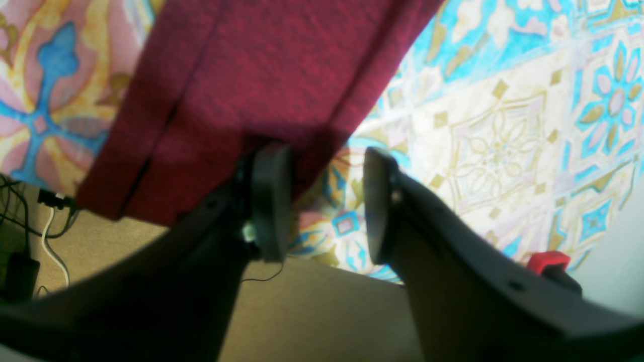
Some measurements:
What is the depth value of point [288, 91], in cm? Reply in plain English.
Roughly 10.8 centimetres.
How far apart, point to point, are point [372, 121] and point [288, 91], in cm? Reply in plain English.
It's about 3.9 centimetres.
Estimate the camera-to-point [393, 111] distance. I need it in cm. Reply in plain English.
Its depth is about 12.3 centimetres.
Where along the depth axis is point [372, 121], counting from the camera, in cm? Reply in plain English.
That's 12.2 centimetres.
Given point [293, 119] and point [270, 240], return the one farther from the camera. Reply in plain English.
Looks like point [293, 119].
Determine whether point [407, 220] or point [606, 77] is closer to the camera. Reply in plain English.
Point [407, 220] is closer to the camera.
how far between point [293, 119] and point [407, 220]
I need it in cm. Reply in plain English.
It's about 6.1 centimetres.
